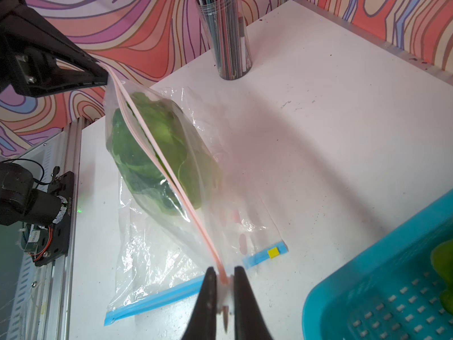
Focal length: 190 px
Q: Does the TCP fall short of the pen cup at (222, 16) after 75 cm along its heading?
1: Yes
2: No
A: 2
Q: What's the approach distance from the fingertips to the teal basket at (376, 300)?
1: 6.4 cm
2: 4.5 cm
A: 1
Q: The teal basket at (376, 300) - up or down from the gripper axis in the wrist image?
1: up
2: down
A: 2
Q: To get the tool pointing straight at the pen cup at (222, 16), which way do I go and by how much?
1: 0.6 cm left, 16.8 cm up
2: 0.6 cm left, 16.8 cm down
A: 1
Q: Which way is the teal basket at (376, 300) from the fingertips, left or right, and how far?
1: 16.6 cm right
2: 16.6 cm left
A: 1
